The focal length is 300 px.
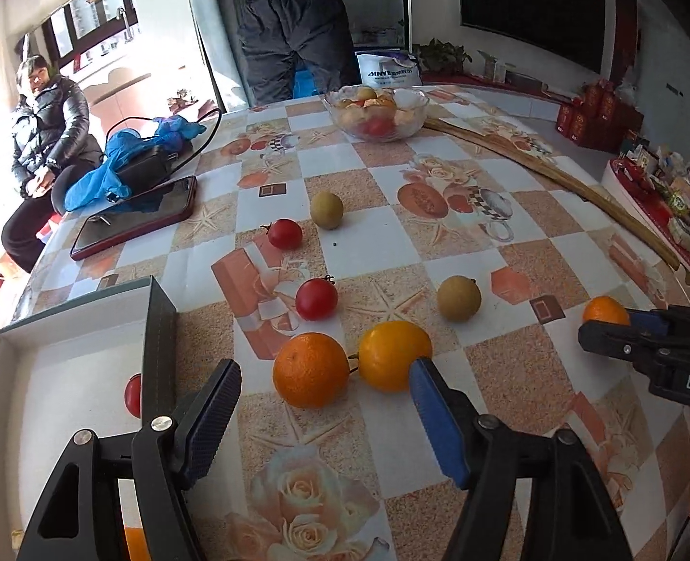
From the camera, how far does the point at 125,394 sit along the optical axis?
0.118m

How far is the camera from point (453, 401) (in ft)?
0.271

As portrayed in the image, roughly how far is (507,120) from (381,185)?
0.310m

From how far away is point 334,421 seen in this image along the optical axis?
0.436ft

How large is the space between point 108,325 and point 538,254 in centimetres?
33.2

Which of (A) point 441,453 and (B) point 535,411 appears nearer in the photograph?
(A) point 441,453

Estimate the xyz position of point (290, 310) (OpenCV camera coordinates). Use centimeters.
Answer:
(-3.3, 1.8, 17.5)

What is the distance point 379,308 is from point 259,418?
9.1 cm

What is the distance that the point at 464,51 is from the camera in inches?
59.44

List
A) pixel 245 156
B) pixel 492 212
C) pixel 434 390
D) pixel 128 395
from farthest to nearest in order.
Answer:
pixel 245 156 > pixel 492 212 > pixel 128 395 > pixel 434 390

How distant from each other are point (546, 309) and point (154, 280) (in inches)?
9.92

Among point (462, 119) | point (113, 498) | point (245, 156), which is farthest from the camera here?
point (462, 119)

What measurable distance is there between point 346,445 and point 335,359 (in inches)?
1.72

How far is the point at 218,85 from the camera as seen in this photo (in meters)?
1.085

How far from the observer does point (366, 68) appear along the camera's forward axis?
131.0 centimetres

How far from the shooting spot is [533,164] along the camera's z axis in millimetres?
275

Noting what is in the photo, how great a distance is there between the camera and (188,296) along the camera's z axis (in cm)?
18.5

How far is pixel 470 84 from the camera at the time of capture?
1545 millimetres

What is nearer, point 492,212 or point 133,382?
point 133,382

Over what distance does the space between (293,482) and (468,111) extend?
51.6 cm

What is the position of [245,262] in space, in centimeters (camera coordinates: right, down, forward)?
(-7.0, -1.3, 20.2)

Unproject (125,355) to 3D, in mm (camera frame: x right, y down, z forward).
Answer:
(-144, 49, 152)

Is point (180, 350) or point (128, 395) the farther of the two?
point (180, 350)
